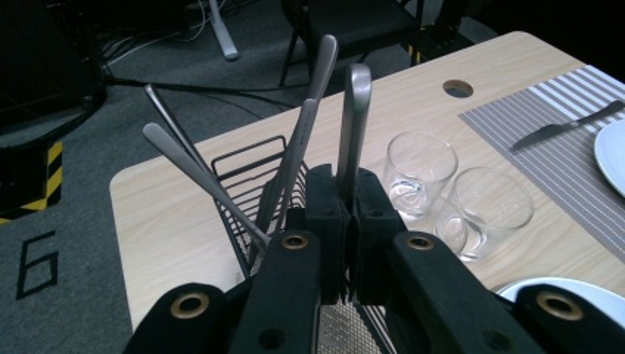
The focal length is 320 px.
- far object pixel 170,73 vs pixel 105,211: pixel 170,73
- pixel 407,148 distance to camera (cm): 37
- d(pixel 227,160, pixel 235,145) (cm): 3
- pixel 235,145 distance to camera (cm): 47
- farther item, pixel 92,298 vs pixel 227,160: pixel 92,298
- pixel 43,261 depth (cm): 102
